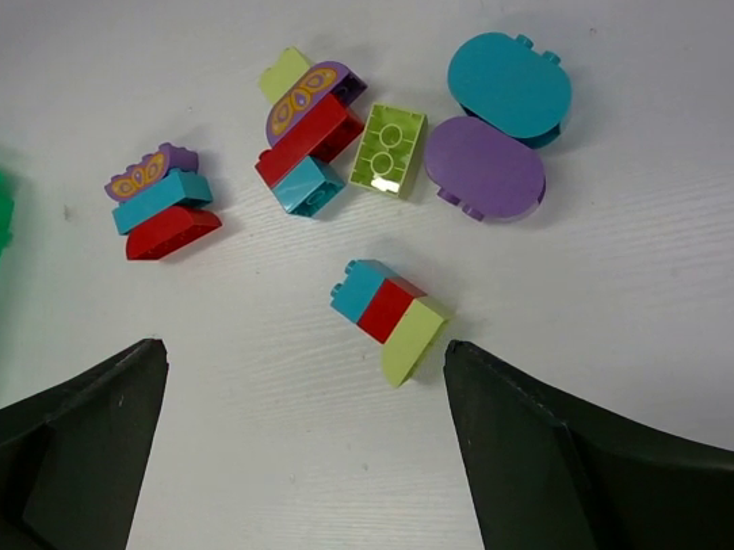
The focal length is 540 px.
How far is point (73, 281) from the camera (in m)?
0.434
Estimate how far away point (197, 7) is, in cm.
37.6
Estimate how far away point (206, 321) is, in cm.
37.7
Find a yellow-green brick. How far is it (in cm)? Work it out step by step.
Location: (389, 151)
Opposite edges: (379, 190), (402, 109)
Apparent size = sqrt((402 - 379)^2 + (190 - 109)^2) = 84 px
Real size: about 4.6 cm
Depth = focal length * real size / apparent size = 540 * 4.6 / 84 = 29.6 cm
